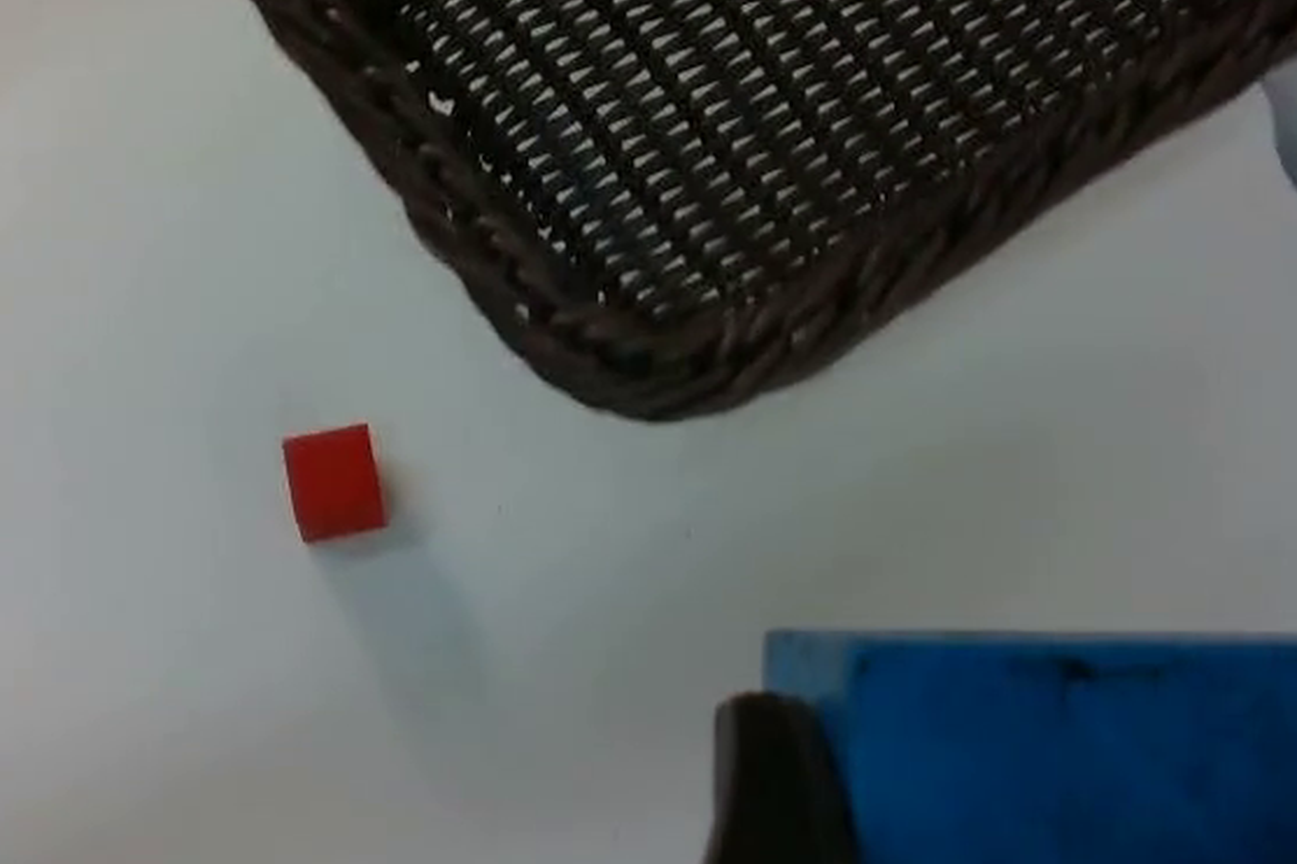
Which way should the camera turn, left or right, for the red block at pixel 334,483 to leave the frame before whatever is at the centre of the current view does? right
A hand reaching in from which edge of the photo is more likely to knock the large blue block at pixel 1062,732, left or right? right
To swap the places of the red block at pixel 334,483 and the large blue block at pixel 1062,732, which way in the image must the large blue block at pixel 1062,732 move, left or right? left
To make 'the red block at pixel 334,483 is ___ the camera than the large blue block at pixel 1062,732' false, which would you put in the blank, farther from or closer to? closer to
